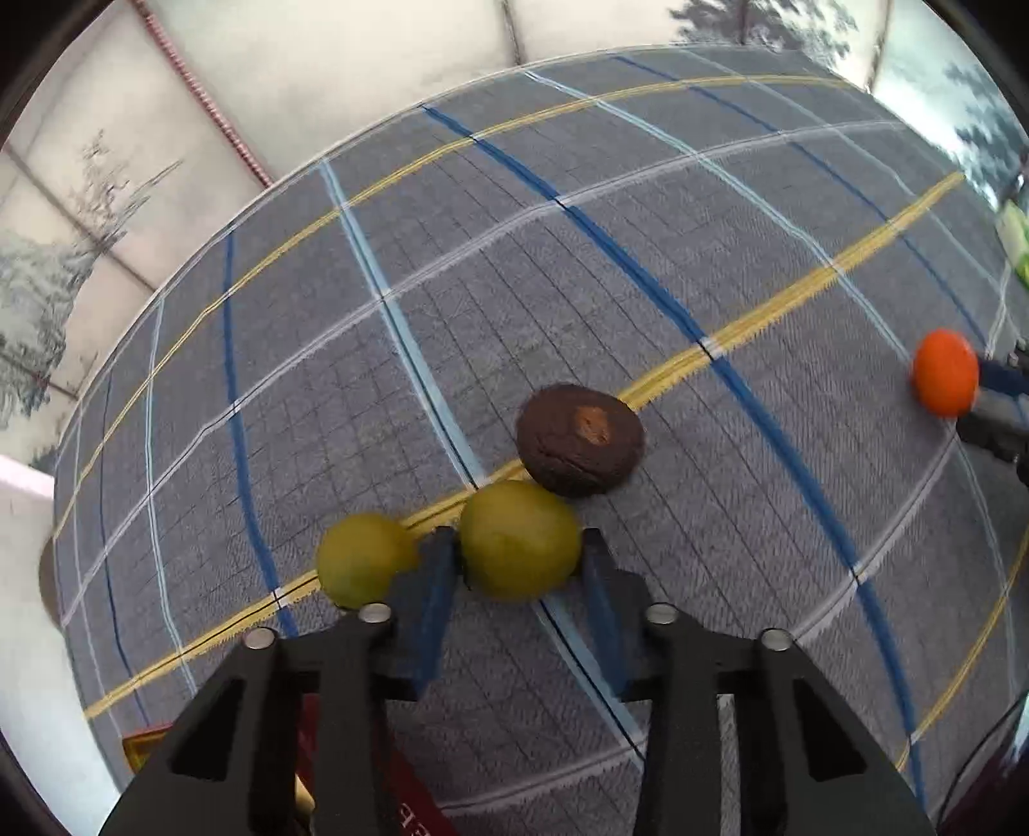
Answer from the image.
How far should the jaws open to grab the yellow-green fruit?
About 3.4 cm.

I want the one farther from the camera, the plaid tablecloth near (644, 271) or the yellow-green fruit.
The plaid tablecloth.

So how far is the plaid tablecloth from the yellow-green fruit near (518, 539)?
About 12.6 cm.

